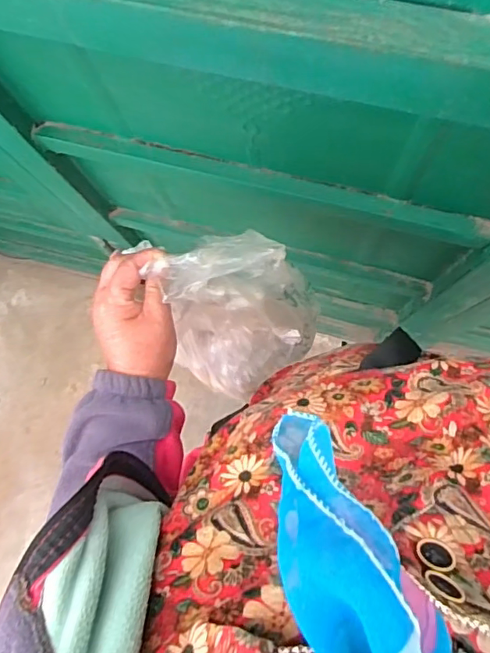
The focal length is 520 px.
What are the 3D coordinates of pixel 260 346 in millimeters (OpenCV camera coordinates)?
(18, 23, 592)

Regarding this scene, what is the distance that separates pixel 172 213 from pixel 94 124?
272 mm

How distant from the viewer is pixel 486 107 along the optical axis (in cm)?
33.6

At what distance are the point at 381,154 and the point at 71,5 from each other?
30.1cm

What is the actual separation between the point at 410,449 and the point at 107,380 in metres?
0.26

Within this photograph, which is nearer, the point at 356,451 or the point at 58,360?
the point at 356,451

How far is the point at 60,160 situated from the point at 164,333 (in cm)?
41.2

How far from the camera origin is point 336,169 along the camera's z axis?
0.57 meters

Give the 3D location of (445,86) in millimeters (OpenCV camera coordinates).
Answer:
(127, -151, 328)

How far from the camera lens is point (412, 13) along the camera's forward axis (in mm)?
317

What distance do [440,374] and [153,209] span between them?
0.66m

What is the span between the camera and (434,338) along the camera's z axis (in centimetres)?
120.3

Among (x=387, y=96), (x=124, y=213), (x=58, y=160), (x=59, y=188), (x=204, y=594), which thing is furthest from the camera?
(x=124, y=213)

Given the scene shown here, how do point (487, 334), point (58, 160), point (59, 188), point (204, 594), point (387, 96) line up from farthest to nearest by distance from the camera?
point (487, 334)
point (59, 188)
point (58, 160)
point (387, 96)
point (204, 594)

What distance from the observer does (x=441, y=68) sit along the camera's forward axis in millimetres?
315

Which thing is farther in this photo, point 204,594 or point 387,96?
point 387,96

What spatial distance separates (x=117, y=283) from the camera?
1.444ft

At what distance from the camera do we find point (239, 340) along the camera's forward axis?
554 mm

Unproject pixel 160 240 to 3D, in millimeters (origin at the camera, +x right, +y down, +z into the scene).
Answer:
(-168, -171, 1032)

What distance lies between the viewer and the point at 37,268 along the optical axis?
5.373ft

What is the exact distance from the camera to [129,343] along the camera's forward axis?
1.434 feet

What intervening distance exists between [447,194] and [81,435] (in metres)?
0.45

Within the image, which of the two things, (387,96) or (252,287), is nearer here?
(387,96)
